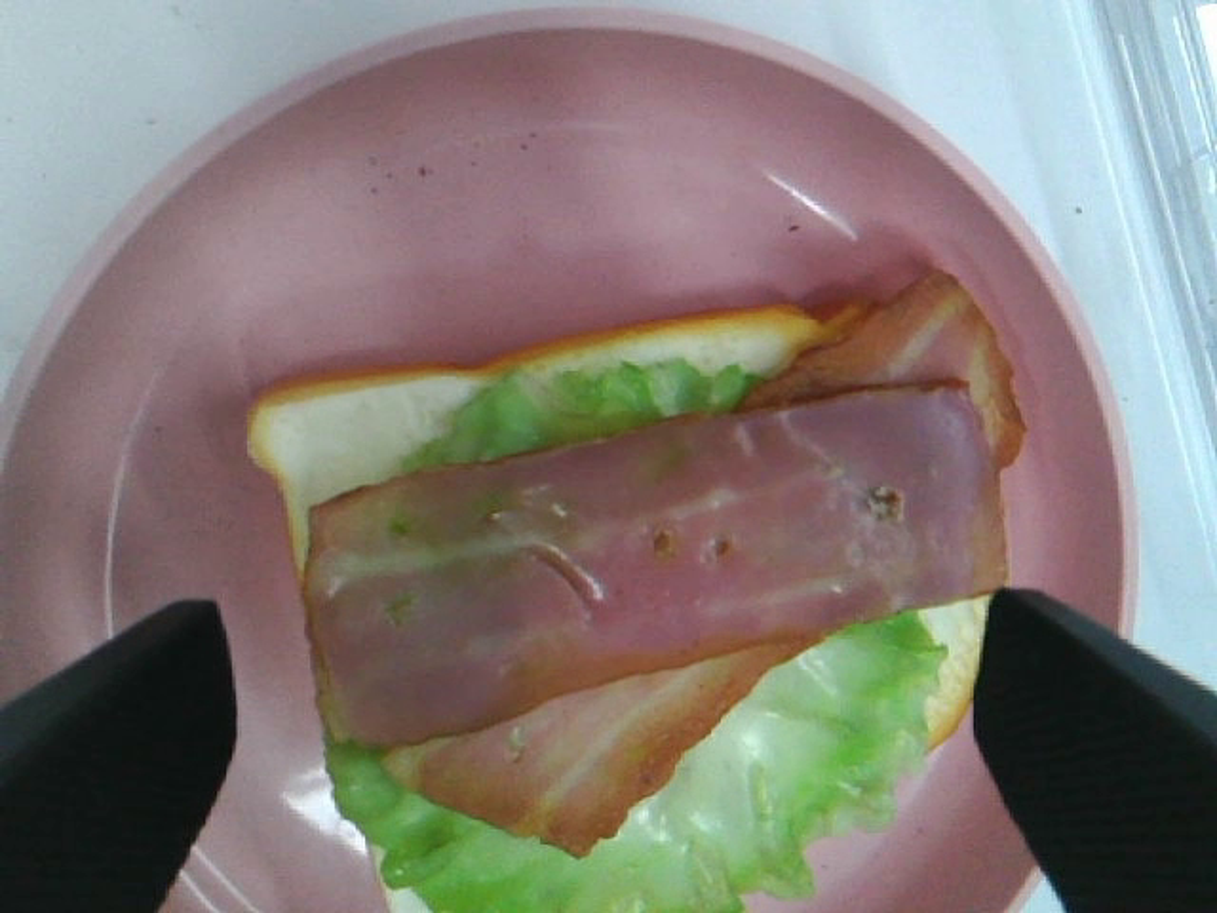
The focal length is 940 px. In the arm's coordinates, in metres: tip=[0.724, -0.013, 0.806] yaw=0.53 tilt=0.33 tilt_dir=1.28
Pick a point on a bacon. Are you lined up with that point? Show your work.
Bacon: at (476, 594)
Where the gripper would land: (544, 571)
Offset right in the image ≈ -0.012 m
Offset up in the image ≈ -0.003 m
Image right, in the arm's axes = (cos(yaw), sin(yaw)) = (cos(0.53), sin(0.53)) = (0.863, 0.506)
Image up, in the arm's axes = (-sin(yaw), cos(yaw)) = (-0.506, 0.863)
Move = offset right · image right + offset up · image up = -0.012 · (0.863, 0.506) + (-0.003) · (-0.506, 0.863) = (-0.009, -0.009) m
Goal = tip + move = (0.724, -0.013) + (-0.009, -0.009) = (0.715, -0.022) m
Length of the move = √((-0.009)² + (-0.009)²) = 0.013 m
Lined up (within 0.02 m)? 0.013 < 0.02, so yes
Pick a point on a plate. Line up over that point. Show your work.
Plate: at (480, 189)
Where the gripper would land: (544, 571)
Offset right in the image ≈ -0.007 m
Offset up in the image ≈ 0.065 m
Image right, in the arm's axes = (cos(yaw), sin(yaw)) = (cos(0.53), sin(0.53)) = (0.863, 0.506)
Image up, in the arm's axes = (-sin(yaw), cos(yaw)) = (-0.506, 0.863)
Move = offset right · image right + offset up · image up = -0.007 · (0.863, 0.506) + 0.065 · (-0.506, 0.863) = (-0.039, 0.053) m
Goal = tip + move = (0.724, -0.013) + (-0.039, 0.053) = (0.685, 0.040) m
Length of the move = √((-0.039)² + 0.053²) = 0.066 m
Lined up before the move (within 0.02 m)? 0.066 ≥ 0.02, so no
